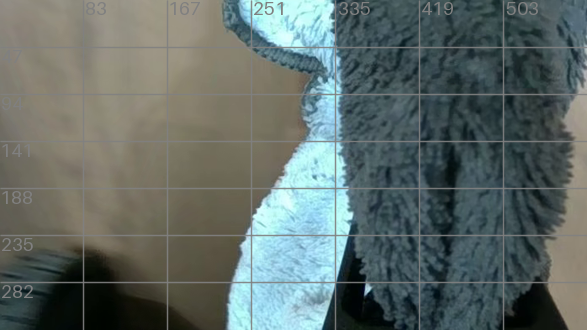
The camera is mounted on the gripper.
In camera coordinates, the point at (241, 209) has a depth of 50 cm.
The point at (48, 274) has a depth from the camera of 49 cm.
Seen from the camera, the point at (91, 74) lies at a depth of 49 cm.
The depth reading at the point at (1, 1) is 49 cm.
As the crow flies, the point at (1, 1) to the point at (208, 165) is 21 cm.
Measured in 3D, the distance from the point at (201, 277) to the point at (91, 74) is 21 cm.
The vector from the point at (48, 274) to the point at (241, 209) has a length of 17 cm.
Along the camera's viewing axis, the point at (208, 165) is 50 cm out.
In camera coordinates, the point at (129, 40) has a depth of 47 cm.
